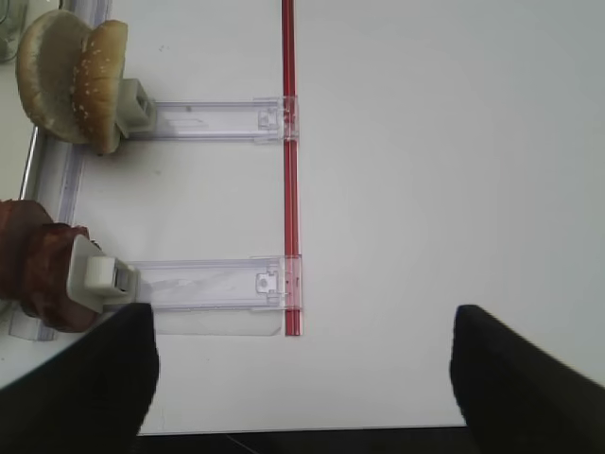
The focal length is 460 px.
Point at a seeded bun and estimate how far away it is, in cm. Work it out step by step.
Pixel: (97, 76)
Edges: (94, 146), (103, 22)
Size in pixels = √((103 − 94)² + (146 − 22)²) = 124 px
True size ≈ 8.0 cm
Depth = focal length × true size / size in pixels = 460 × 8.0 / 124 = 29.7 cm
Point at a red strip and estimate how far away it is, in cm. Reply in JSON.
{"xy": [290, 147], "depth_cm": 36.6}
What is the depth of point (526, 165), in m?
0.37
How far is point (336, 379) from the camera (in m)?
0.31
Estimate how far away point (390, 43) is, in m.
0.41
